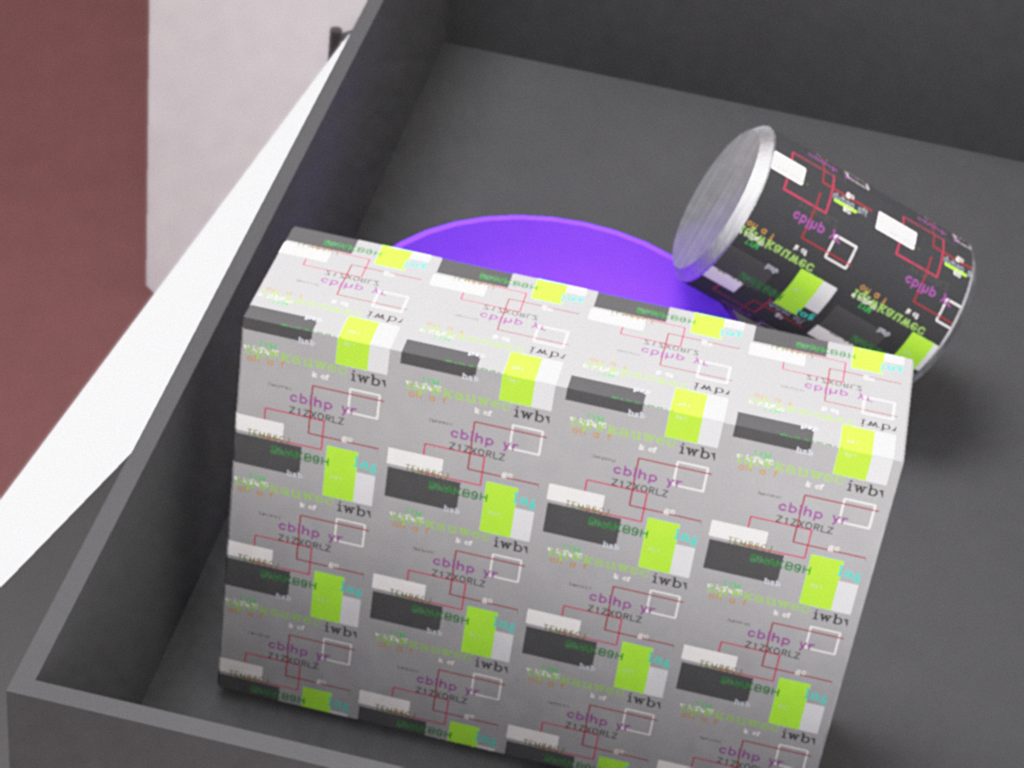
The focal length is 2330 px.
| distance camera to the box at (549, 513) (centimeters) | 78.4 |
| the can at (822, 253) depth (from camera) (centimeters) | 95.2 |
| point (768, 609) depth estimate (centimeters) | 78.8 |
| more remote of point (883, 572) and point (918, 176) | point (918, 176) |
